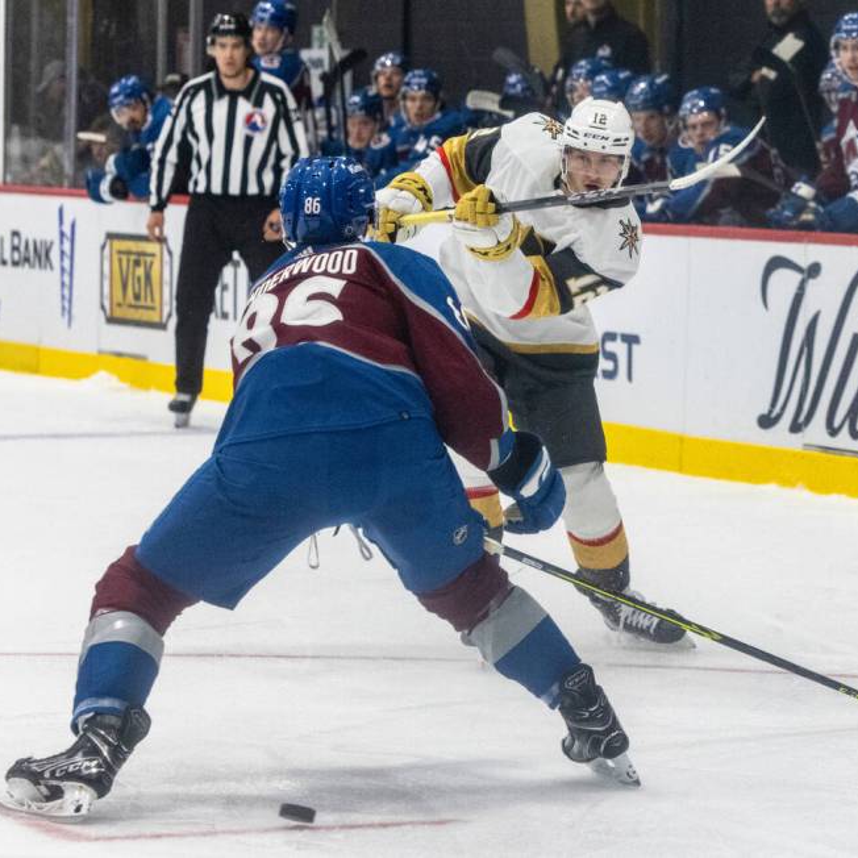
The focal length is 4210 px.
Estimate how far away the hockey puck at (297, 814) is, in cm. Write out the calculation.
Opposite edges: (279, 808), (315, 817)
True size ≈ 5.6 cm
Size in pixels = sqrt((315 - 279)^2 + (817 - 808)^2) = 37 px
Distance from the camera = focal length * true size / size in pixels = 4210 * 5.6 / 37 = 637.2 cm
